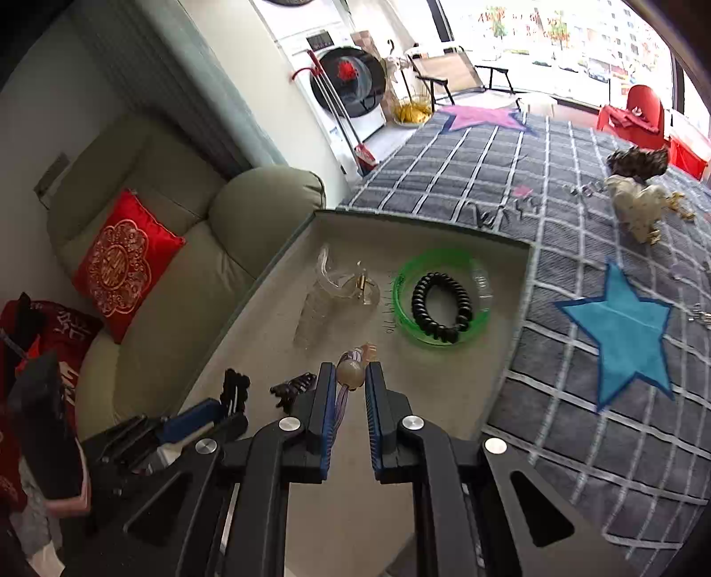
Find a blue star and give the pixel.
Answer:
(622, 328)

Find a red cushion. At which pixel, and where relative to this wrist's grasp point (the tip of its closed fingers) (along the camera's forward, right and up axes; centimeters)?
(120, 262), offset (49.9, -71.0, 16.5)

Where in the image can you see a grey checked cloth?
(577, 381)

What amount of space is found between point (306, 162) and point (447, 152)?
2.783 feet

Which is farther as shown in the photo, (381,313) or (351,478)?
(381,313)

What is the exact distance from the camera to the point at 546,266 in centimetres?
18.0

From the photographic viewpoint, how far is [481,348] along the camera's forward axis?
16.7cm

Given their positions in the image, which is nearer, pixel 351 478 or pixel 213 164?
pixel 351 478

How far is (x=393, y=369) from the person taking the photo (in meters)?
0.18

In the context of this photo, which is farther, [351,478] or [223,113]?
[223,113]

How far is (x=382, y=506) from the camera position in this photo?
5.28 inches

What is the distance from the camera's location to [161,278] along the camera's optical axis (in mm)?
639

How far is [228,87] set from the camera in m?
0.57

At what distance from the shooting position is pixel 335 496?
14.7cm

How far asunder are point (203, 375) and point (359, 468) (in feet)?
0.52

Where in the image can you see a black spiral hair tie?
(440, 306)

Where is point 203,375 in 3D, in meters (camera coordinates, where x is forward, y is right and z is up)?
(0.217, -0.131, -0.065)

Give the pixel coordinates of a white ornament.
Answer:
[640, 208]

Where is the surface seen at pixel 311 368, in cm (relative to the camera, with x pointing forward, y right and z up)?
(20.8, -2.8, -5.1)

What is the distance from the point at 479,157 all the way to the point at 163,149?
1042 millimetres

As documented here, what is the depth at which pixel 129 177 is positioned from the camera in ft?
2.25

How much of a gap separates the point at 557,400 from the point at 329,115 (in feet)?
5.51

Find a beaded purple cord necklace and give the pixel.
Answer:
(351, 370)
